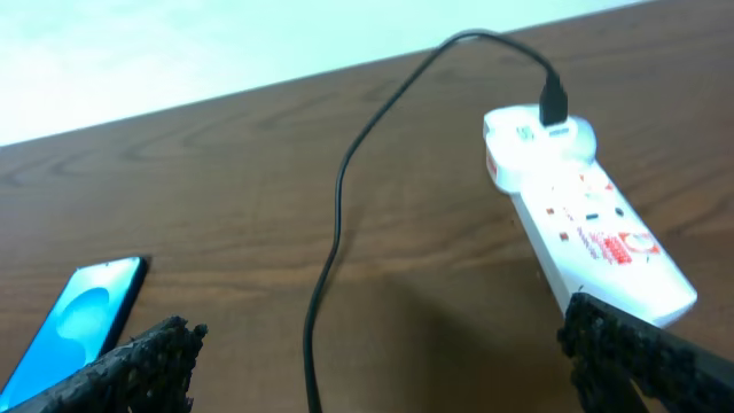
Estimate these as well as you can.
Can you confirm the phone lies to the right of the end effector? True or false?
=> false
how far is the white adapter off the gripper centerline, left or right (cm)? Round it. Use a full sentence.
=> Seen from the wrist camera, the white adapter is offset from the fingertips by 14 cm right.
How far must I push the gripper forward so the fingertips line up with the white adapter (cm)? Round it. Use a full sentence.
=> The gripper's remaining advance to be level with the white adapter is 12 cm.
